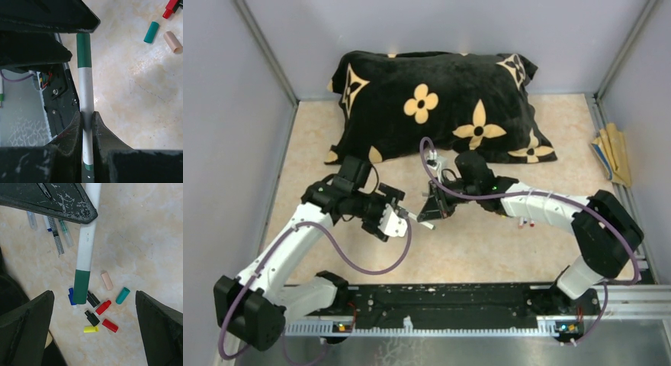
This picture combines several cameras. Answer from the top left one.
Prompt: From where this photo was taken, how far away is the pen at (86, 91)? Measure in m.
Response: 0.143 m.

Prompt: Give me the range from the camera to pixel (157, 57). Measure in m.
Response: 0.245 m.

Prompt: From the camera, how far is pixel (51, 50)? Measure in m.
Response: 0.181 m.

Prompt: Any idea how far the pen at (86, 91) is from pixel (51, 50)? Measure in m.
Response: 0.071 m.

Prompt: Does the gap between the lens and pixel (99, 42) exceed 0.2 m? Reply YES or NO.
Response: YES.

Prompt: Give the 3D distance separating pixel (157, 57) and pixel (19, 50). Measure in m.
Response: 0.189 m.

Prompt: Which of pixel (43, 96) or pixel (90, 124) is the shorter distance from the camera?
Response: Pixel (90, 124).

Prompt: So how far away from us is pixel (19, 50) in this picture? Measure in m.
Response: 0.163 m.

